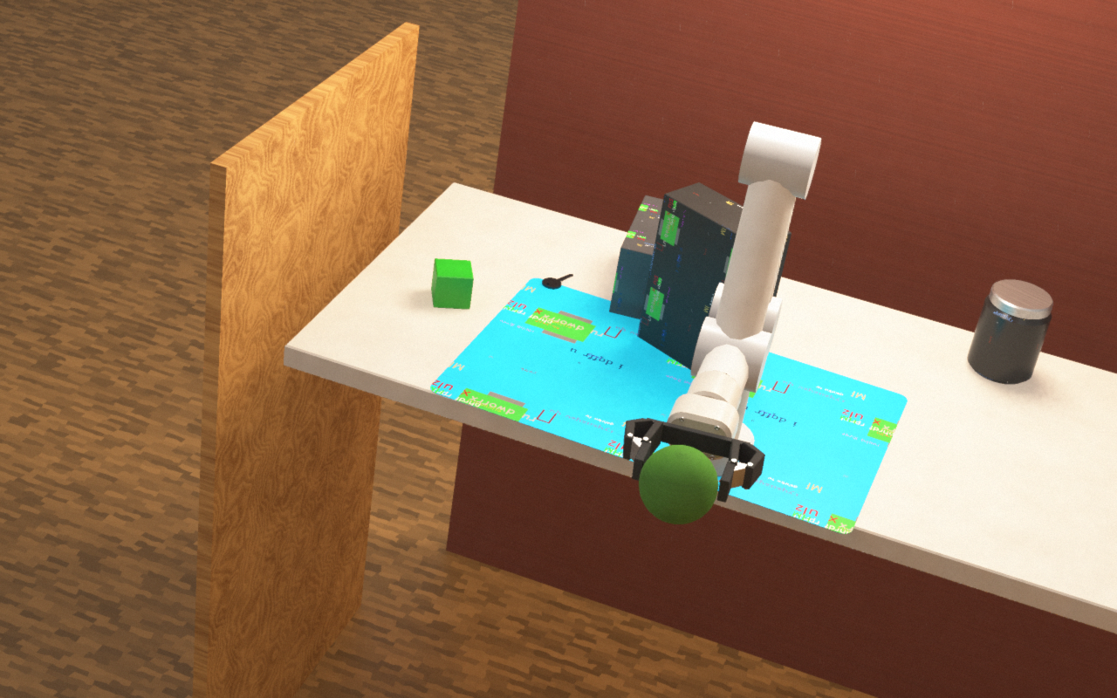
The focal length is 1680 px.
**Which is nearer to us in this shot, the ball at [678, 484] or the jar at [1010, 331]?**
The ball

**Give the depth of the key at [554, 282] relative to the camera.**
7.0 ft

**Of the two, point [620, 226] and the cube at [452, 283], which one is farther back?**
Point [620, 226]

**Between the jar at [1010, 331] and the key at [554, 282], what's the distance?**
1.9 ft

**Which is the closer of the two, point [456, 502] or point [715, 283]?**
Point [715, 283]

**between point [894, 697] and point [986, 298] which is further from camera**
Point [894, 697]

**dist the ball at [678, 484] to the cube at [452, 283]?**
2.1 ft

